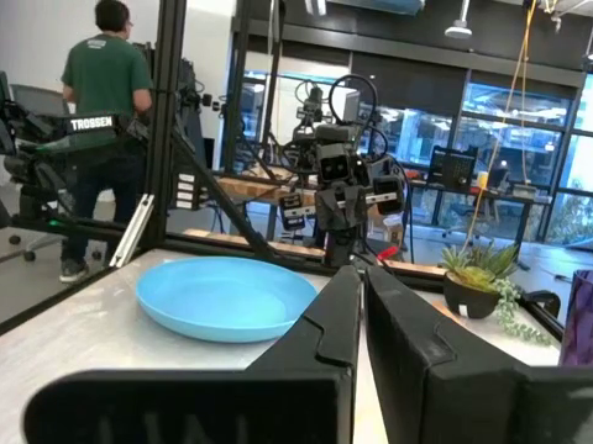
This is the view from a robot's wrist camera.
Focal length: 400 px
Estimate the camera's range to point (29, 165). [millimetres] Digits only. 776
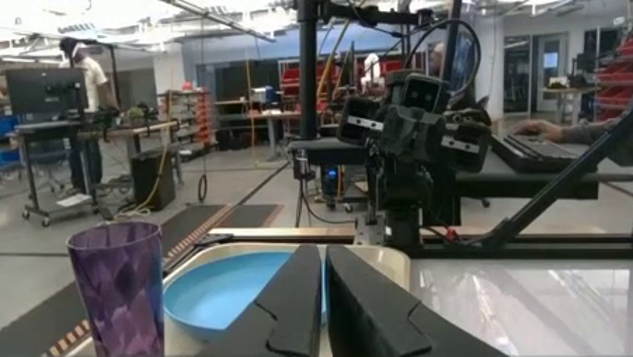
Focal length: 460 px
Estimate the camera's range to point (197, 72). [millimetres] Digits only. 5314
